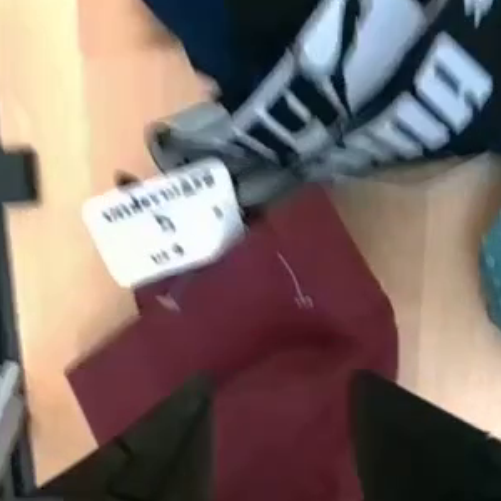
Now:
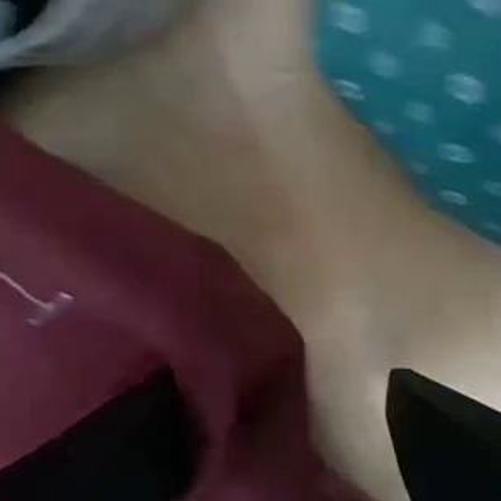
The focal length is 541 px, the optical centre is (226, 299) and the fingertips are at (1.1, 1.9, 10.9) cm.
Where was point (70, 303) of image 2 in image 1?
[312, 304]
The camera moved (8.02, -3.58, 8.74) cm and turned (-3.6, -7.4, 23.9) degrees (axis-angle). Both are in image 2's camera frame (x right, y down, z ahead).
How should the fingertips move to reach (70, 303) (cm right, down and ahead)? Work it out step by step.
Match in image 1: (312, 304)
Lens distortion: small
Without the rotation = (312, 304) rotated by (3.6, 7.4, -23.9) degrees = (371, 219)
Parallax in x = 371 - 70 = 301 px
Pixels from centre = 371 - 226 = 145 px
Depth = (focal length * move right - pixels from centre * move ahead) / parallax = (541 * 8.02 - 145 * 8.74) / 301 = (4338.82 - 1267.3) / 301 = 3071.52 / 301 = 10.2 cm
Right of the camera = (x - centre x) * depth / focal length = (70 - 226) * 10.2 / 541 = -2.9 cm
Down from the camera = (y - centre y) * depth / focal length = (303 - 299) * 10.2 / 541 = 0.1 cm
From the fingertips = (right, down, depth) - fingertips = (-2.9, 0.1, 10.2) - (1.1, 1.9, 10.9) = (-4.0, -1.8, -0.7) cm
Between the fingers? no
